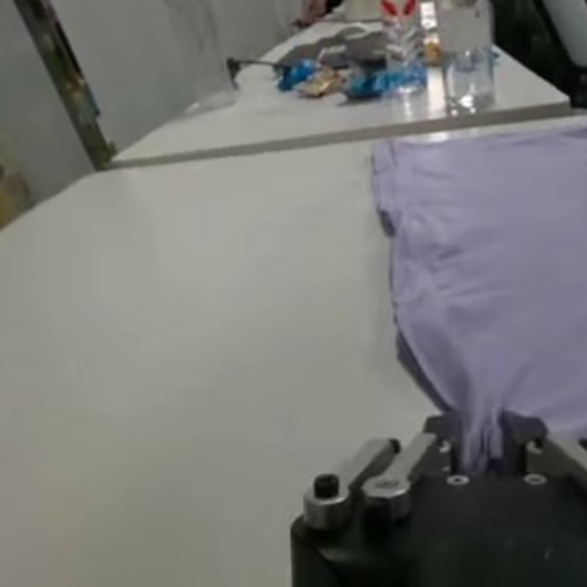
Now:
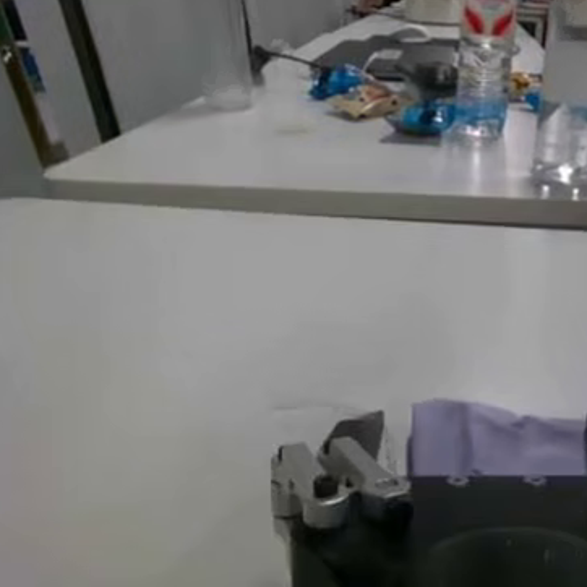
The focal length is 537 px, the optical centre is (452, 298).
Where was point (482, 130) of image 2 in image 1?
[412, 88]
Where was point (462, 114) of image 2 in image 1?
[395, 79]
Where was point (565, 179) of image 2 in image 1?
[467, 104]
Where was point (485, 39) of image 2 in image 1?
[398, 19]
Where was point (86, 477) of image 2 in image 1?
[216, 250]
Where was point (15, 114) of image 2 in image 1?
[70, 132]
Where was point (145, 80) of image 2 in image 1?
[124, 115]
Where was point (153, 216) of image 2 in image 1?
[197, 166]
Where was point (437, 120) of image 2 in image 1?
[376, 86]
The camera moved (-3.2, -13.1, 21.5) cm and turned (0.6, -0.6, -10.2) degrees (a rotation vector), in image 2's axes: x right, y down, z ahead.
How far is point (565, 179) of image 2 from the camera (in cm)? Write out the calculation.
Match in image 1: (467, 104)
Lens distortion: small
With the camera's turn undone = (467, 104) rotated by (-0.6, 0.6, 10.2) degrees = (506, 116)
Disparity in y = 116 − 179 = -63 px
Pixels from centre = 116 − 298 = -182 px
Depth = (focal length × move down − pixels from centre × move ahead) / disparity = (537 × (-13.1) − (-182) × 21.5) / (-63) = (-7034.7 − (-3913)) / (-63) = -3121.7 / (-63) = 49.6 cm
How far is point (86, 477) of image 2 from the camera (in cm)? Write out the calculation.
Match in image 1: (216, 250)
Lens distortion: small
With the camera's turn undone = (216, 250) rotated by (-0.6, 0.6, 10.2) degrees = (235, 216)
Disparity in y = 216 − 477 = -261 px
Pixels from centre = 216 − 298 = -82 px
Depth = (focal length × move down − pixels from centre × move ahead) / disparity = (537 × (-13.1) − (-82) × 21.5) / (-261) = (-7034.7 − (-1763)) / (-261) = -5271.7 / (-261) = 20.2 cm
